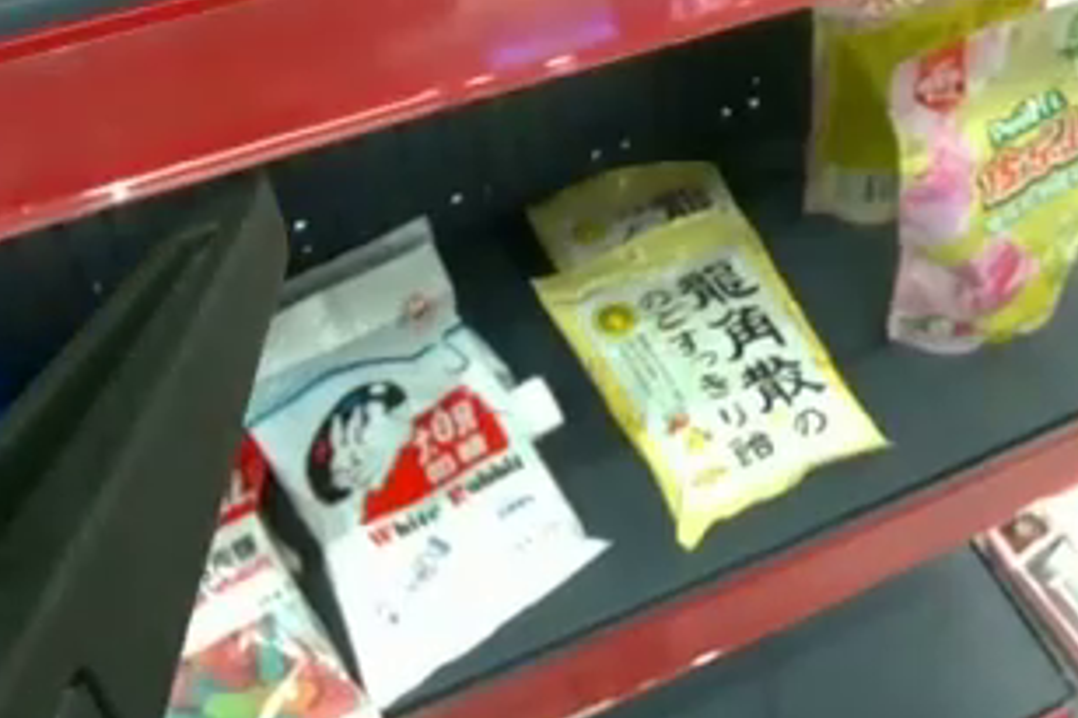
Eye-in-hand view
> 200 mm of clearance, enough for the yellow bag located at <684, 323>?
Yes.
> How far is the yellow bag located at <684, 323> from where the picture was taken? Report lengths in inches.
The yellow bag located at <684, 323> sits about 26.6 in away.
